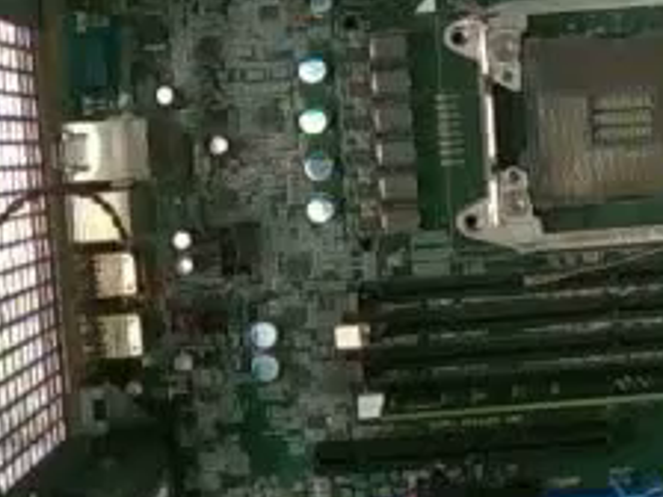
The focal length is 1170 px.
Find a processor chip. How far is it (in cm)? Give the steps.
Pixel: (626, 110)
Edge pixels: (615, 36), (626, 196)
Size in the image = √((626 − 615)² + (196 − 36)²) = 160 px
Physical size ≈ 4.8 cm
Depth = focal length × physical size / size in the image = 1170 × 4.8 / 160 = 35.1 cm
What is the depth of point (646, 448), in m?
0.36
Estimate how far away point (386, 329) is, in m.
0.35
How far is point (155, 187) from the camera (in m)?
0.34
